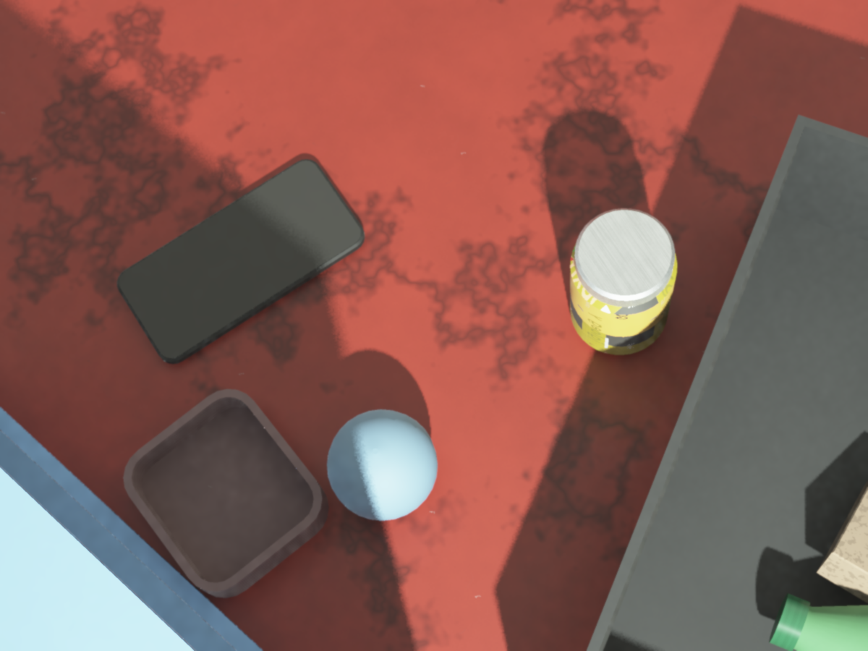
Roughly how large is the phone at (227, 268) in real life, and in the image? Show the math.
True span ≈ 15.7 cm
Opposite edges: (139, 324), (341, 197)
Apparent span = √((341 - 139)² + (324 - 197)²) = 239 px
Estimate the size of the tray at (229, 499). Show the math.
True span ≈ 11.0 cm
Opposite edges: (170, 425), (279, 562)
Apparent span = √((279 - 170)² + (562 - 425)²) = 175 px
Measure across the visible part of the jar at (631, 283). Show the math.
True span ≈ 6.0 cm
Opposite edges: (570, 271), (672, 291)
Apparent span = √((672 - 570)² + (291 - 271)²) = 104 px
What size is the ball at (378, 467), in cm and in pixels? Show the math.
True span ≈ 6.5 cm
Opposite edges: (343, 503), (420, 426)
Apparent span = √((420 - 343)² + (503 - 426)²) = 109 px
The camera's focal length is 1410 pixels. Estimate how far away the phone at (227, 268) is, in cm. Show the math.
Depth = focal length · true span / apparent span = 1410 · 15.7 / 239 = 92.6 cm
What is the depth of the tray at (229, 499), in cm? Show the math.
Depth = focal length · true span / apparent span = 1410 · 11.0 / 175 = 88.6 cm
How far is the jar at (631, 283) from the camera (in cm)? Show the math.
Depth = focal length · true span / apparent span = 1410 · 6.0 / 104 = 81.3 cm
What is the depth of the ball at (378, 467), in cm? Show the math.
Depth = focal length · true span / apparent span = 1410 · 6.5 / 109 = 84.1 cm
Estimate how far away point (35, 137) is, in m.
0.99
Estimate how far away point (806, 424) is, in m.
0.87
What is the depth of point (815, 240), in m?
0.91
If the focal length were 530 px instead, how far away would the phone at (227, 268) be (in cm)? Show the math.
Depth = focal length · true span / apparent span = 530 · 15.7 / 239 = 34.8 cm
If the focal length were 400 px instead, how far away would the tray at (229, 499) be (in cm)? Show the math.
Depth = focal length · true span / apparent span = 400 · 11.0 / 175 = 25.1 cm
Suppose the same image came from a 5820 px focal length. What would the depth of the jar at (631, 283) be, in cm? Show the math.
Depth = focal length · true span / apparent span = 5820 · 6.0 / 104 = 335.8 cm
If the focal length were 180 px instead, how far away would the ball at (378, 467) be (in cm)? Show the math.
Depth = focal length · true span / apparent span = 180 · 6.5 / 109 = 10.7 cm
